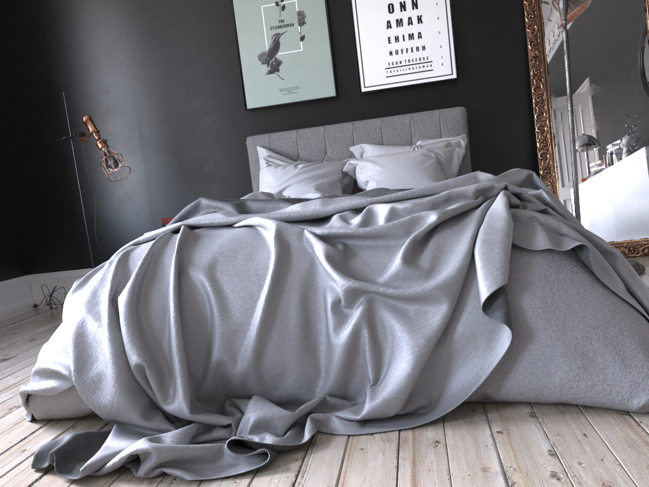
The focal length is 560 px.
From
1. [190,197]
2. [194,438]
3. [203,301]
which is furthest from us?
[190,197]

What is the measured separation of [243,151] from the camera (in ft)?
15.8

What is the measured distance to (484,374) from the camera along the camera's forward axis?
1794 millimetres

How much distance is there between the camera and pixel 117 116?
4.96 m

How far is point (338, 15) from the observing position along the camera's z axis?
15.0 feet

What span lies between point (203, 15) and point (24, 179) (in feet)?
7.34

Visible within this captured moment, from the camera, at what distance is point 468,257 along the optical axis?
6.23ft

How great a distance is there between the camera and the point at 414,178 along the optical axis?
387cm

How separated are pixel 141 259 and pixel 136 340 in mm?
439

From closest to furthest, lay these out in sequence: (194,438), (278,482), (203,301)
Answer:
(278,482) < (194,438) < (203,301)

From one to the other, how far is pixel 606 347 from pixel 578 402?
0.63 ft

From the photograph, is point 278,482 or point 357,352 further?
point 357,352

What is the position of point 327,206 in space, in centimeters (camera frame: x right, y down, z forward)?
(2, -21, 248)

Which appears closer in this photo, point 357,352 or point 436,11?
point 357,352

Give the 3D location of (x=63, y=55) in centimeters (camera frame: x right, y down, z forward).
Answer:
(-230, -176, 496)

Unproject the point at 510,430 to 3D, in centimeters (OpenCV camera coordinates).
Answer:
(56, 53, 170)

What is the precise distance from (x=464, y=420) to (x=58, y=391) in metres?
1.46

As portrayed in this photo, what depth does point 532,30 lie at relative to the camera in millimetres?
4279

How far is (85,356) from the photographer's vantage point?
2023 millimetres

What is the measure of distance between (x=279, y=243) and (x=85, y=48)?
384 cm

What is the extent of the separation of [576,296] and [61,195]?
4670 millimetres

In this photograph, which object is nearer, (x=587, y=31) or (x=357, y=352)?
(x=357, y=352)

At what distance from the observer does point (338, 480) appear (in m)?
1.53
